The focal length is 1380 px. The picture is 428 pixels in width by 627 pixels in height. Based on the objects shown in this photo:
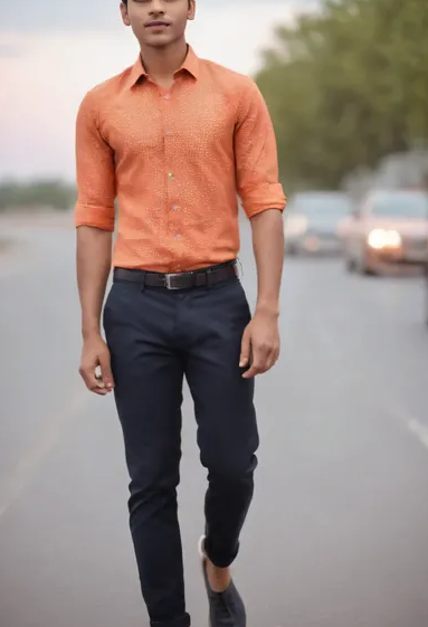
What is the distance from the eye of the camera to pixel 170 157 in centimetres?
392

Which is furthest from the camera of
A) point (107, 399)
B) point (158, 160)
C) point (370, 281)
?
point (370, 281)

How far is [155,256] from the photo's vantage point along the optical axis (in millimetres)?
3963

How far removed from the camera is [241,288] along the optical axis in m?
4.07

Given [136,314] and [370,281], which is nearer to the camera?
[136,314]

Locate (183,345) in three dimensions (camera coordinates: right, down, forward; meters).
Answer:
(-0.09, 0.09, 3.96)

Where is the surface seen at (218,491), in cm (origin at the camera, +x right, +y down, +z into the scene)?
(1, 53, 411)

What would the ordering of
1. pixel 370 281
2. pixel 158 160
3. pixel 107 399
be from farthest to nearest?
pixel 370 281
pixel 107 399
pixel 158 160

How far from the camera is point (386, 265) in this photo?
82.0ft

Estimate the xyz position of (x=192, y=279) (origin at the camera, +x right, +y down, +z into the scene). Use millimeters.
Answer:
(-61, -96, 3966)

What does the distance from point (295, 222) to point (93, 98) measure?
28.6 meters

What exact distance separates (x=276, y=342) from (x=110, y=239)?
0.60 metres

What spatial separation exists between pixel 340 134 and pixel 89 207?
5620 centimetres

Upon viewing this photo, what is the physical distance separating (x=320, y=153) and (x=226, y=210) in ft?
208

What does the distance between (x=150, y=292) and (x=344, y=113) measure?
55.4 m

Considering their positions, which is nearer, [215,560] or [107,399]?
[215,560]

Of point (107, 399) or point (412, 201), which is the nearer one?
point (107, 399)

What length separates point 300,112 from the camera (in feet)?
224

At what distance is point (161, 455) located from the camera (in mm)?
3970

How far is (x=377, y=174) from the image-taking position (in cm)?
7599

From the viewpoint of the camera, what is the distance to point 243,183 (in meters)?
4.02

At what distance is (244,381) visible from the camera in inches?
157

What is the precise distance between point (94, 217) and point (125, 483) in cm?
311
